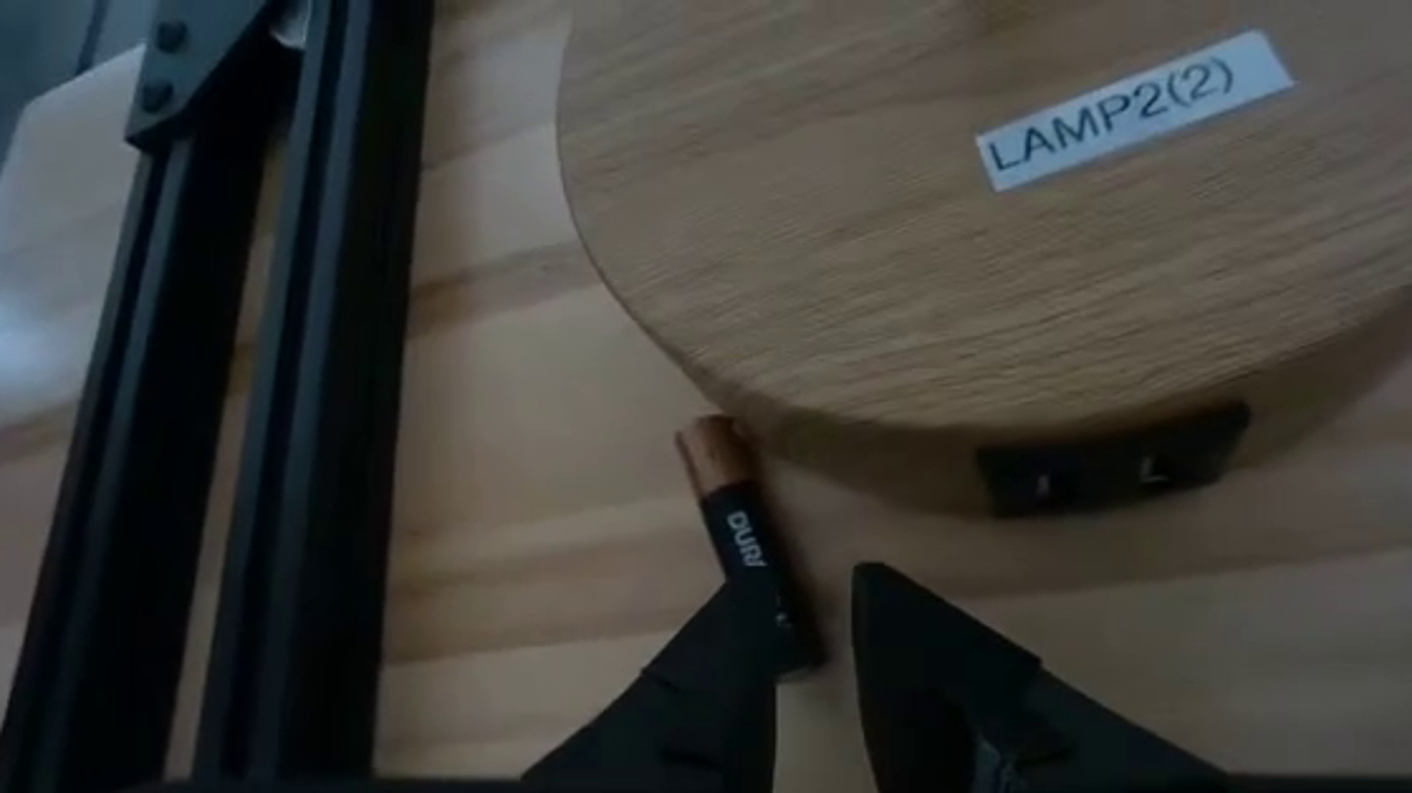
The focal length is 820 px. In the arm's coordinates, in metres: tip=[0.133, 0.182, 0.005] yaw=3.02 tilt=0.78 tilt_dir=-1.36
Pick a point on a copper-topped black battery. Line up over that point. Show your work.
Copper-topped black battery: at (748, 546)
Going straight down, the gripper lands at: (825, 622)
Offset right in the image ~ -0.010 m
Offset up in the image ~ 0.011 m
Image right, in the arm's axes = (cos(yaw), sin(yaw)) = (cos(3.02), sin(3.02)) = (-0.993, 0.121)
Image up, in the arm's axes = (-sin(yaw), cos(yaw)) = (-0.121, -0.993)
Move = offset right * image right + offset up * image up = -0.010 * (-0.993, 0.121) + 0.011 * (-0.121, -0.993) = (0.009, -0.012) m
New position = tip + move = (0.133, 0.182) + (0.009, -0.012) = (0.142, 0.170) m
Length of the move = sqrt(0.009**2 + (-0.012)**2) = 0.015 m
Lined up before moving (within 0.02 m)? 0.015 < 0.02, so yes
